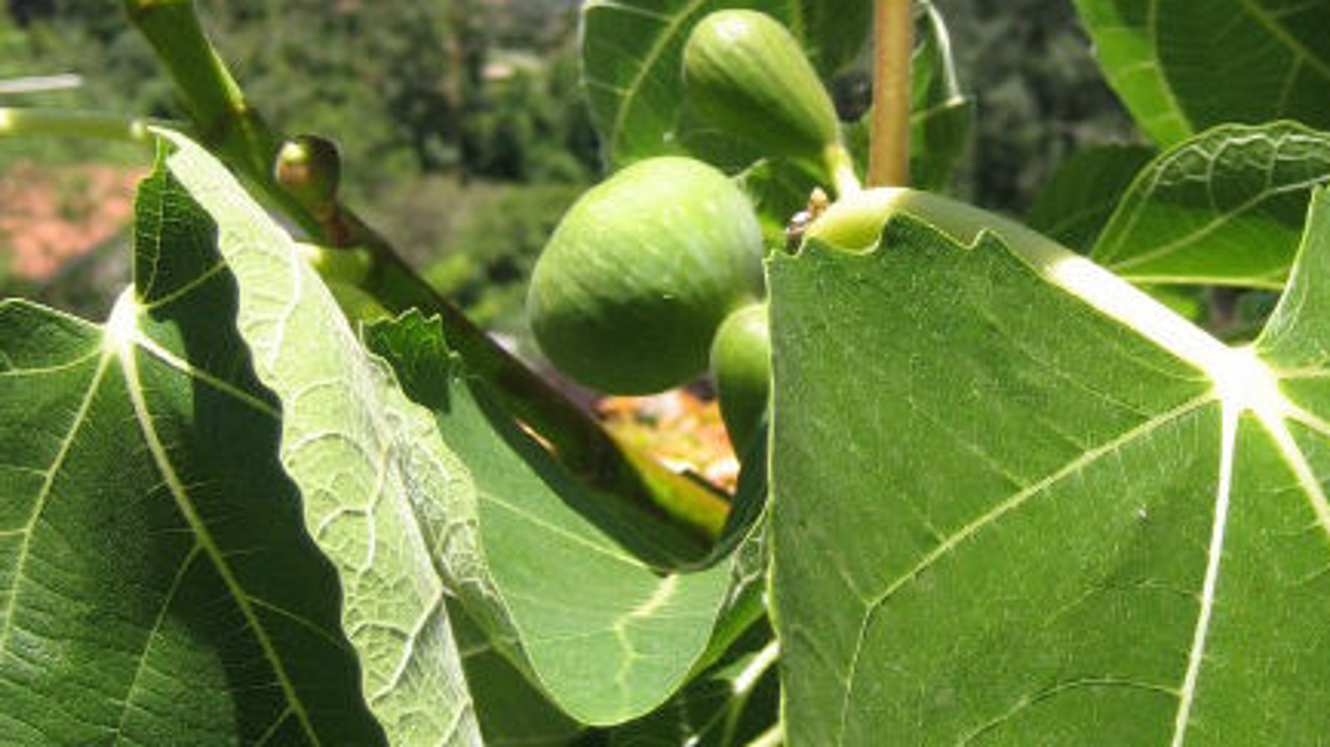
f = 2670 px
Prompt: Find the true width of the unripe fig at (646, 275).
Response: 44 mm, roughly.

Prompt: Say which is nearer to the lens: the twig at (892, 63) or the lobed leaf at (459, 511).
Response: The lobed leaf is closest.

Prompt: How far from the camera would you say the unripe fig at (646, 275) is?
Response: It's roughly 466 mm from the lens.

